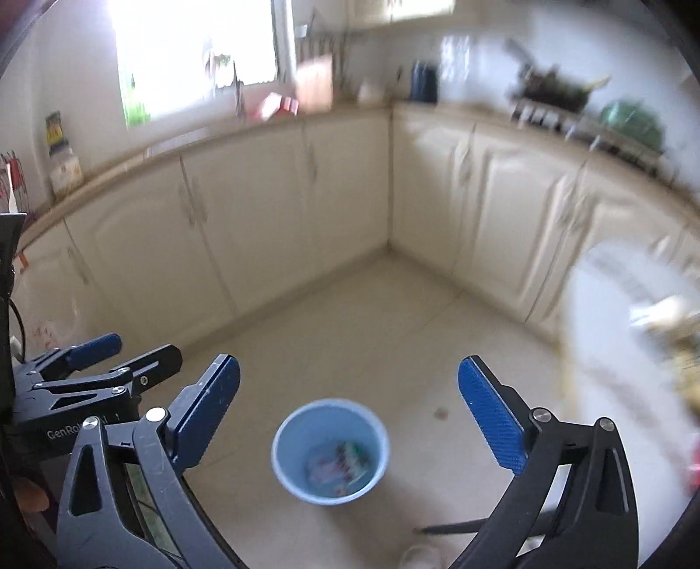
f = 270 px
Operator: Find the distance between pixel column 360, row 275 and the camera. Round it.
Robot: About 130 centimeters.
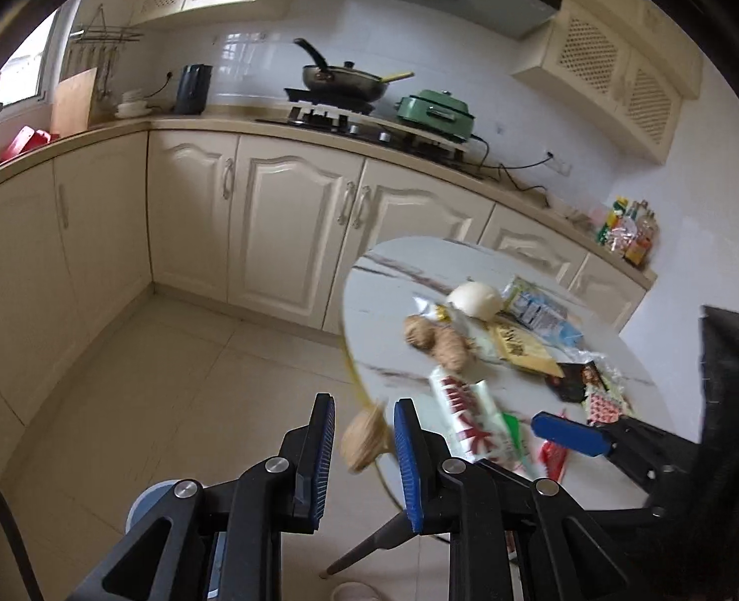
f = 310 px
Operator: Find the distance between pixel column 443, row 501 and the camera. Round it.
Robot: About 7 centimeters.
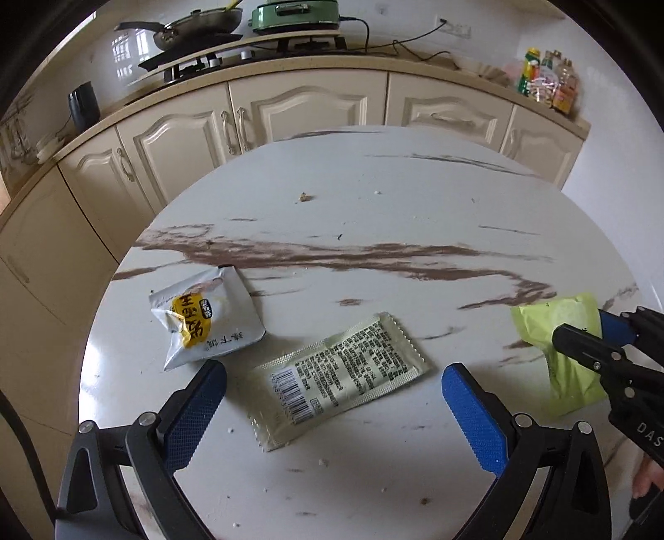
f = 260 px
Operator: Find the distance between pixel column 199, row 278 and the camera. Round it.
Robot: About 14 centimeters.
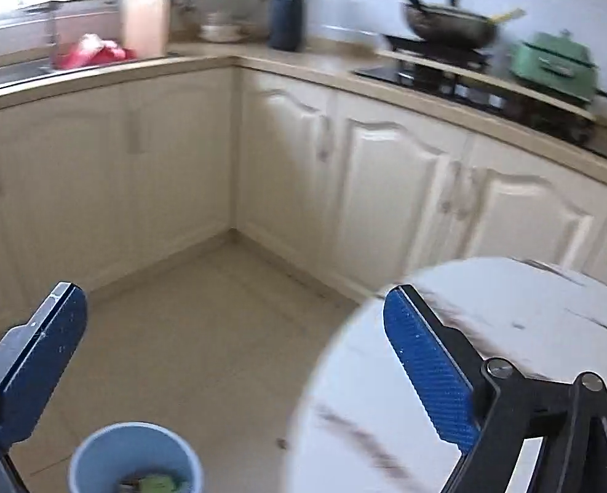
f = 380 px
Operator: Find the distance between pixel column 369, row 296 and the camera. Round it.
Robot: About 120 centimeters.
